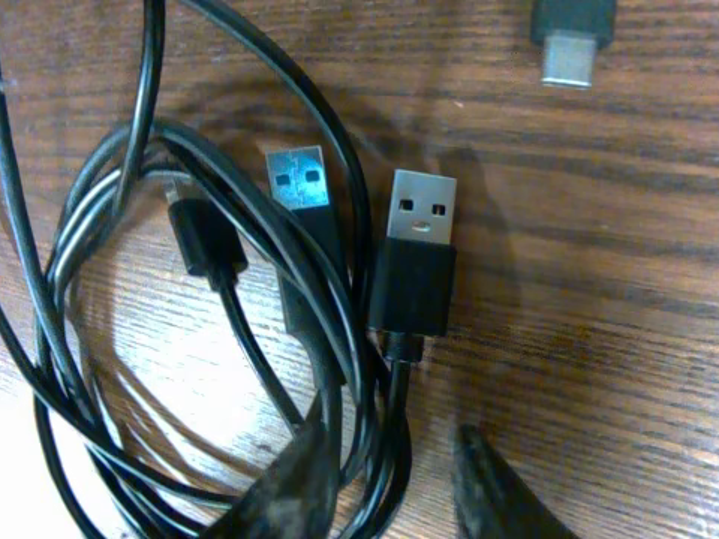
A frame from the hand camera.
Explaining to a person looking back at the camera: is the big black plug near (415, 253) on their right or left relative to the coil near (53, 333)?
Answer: left
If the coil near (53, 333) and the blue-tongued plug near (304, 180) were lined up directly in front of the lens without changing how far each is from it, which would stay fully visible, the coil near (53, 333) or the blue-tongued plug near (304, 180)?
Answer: the blue-tongued plug
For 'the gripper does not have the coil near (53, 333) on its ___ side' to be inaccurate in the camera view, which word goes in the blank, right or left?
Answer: left
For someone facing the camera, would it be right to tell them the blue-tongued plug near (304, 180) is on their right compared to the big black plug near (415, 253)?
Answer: yes
